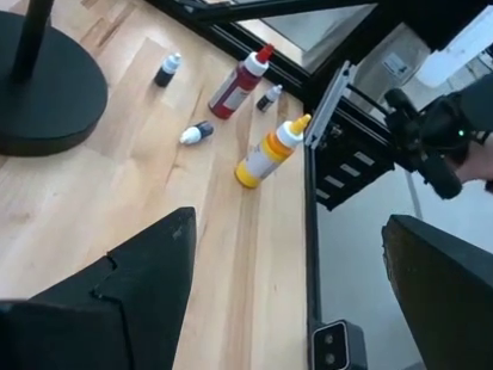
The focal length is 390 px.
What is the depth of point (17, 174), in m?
0.313
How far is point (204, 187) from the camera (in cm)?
42.8
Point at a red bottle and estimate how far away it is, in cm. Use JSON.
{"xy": [246, 75], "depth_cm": 46.9}
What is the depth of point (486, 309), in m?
0.067
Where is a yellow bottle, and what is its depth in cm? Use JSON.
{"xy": [281, 142], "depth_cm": 42.1}
